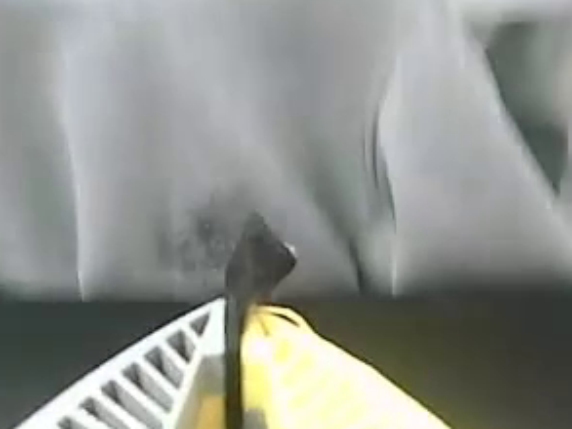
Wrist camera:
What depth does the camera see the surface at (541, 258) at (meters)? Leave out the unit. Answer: 0.641
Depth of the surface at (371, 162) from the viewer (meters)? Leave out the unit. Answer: 0.612
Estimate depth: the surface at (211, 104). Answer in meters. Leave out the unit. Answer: 0.589
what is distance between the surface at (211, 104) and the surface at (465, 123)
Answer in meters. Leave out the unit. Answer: 0.170
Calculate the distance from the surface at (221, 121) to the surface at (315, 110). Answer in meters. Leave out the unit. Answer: 0.064
